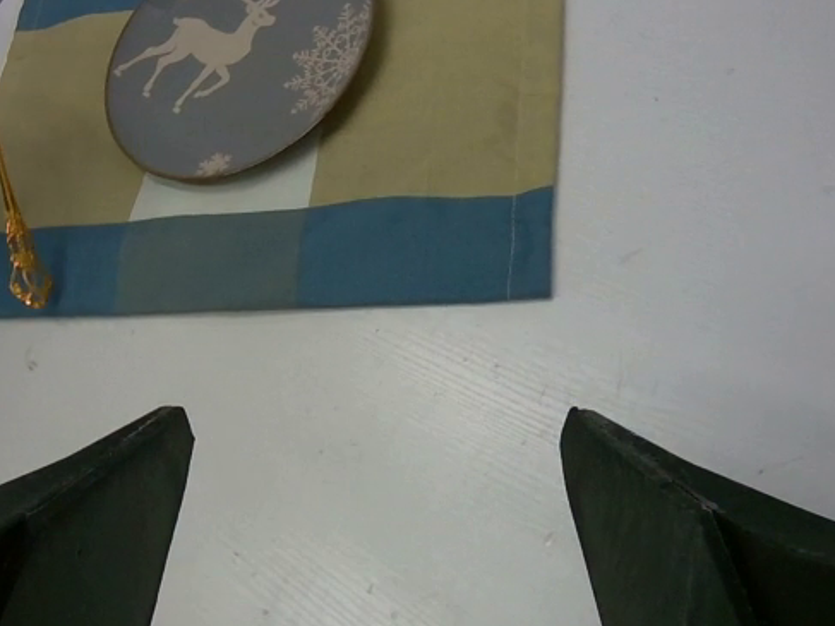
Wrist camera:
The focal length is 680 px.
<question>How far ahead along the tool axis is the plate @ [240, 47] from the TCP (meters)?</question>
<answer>0.38</answer>
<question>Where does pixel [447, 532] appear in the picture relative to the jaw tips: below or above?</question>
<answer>below</answer>
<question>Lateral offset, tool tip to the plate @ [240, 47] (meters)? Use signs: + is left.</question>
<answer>0.10</answer>
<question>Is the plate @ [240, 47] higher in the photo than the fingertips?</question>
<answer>yes</answer>
